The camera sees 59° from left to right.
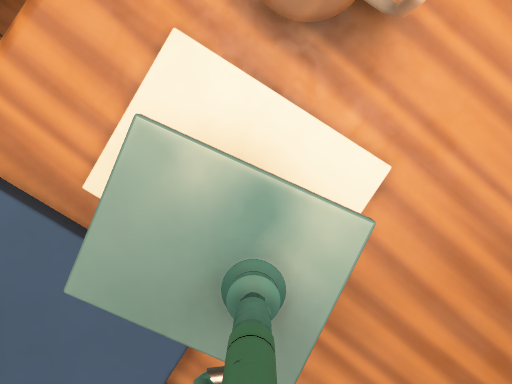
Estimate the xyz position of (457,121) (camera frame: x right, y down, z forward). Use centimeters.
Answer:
(17.4, -6.1, 38.7)

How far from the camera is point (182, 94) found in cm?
37.9

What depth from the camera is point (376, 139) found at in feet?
1.28

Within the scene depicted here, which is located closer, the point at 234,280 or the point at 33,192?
the point at 234,280

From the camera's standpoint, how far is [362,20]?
0.38m

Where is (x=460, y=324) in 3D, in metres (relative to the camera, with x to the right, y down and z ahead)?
(0.189, 0.123, 0.415)

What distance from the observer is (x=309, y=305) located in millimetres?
227

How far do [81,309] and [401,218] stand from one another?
0.957 ft

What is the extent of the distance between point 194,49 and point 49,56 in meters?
0.13

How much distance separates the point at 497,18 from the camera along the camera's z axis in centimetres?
37.4

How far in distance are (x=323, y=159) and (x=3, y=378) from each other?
0.34 metres

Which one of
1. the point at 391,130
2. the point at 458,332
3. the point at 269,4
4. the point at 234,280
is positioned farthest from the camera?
the point at 458,332

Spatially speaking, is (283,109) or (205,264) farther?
(283,109)

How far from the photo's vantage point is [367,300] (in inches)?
16.24

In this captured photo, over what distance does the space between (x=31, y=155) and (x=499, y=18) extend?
1.371 ft

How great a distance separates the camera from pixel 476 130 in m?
0.39

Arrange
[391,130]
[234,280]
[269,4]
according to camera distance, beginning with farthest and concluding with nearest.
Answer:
1. [391,130]
2. [269,4]
3. [234,280]

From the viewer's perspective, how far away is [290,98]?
0.39m

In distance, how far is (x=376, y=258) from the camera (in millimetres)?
406

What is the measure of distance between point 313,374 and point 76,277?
277 millimetres

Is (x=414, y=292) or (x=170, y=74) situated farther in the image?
(x=414, y=292)

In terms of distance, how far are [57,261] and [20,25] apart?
0.667 feet

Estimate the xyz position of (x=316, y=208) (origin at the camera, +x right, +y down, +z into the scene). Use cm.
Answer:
(3.0, 0.8, 22.0)
